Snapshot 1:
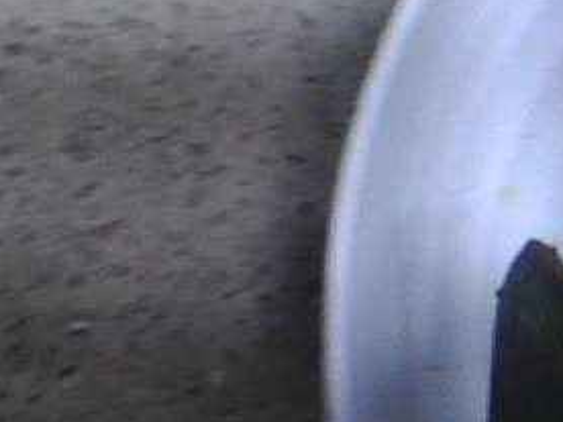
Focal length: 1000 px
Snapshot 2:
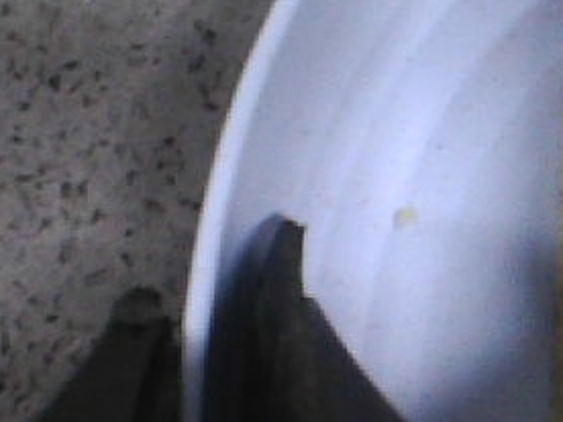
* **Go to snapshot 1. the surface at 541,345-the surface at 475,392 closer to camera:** The surface at 541,345.
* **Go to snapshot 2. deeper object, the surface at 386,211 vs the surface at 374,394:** The surface at 386,211.
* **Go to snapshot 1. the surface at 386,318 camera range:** 157 millimeters.
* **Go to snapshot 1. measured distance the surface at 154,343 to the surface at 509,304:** 77 millimeters.
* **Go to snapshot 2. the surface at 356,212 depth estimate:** 152 millimeters.
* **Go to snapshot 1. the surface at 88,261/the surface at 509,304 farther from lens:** The surface at 88,261.
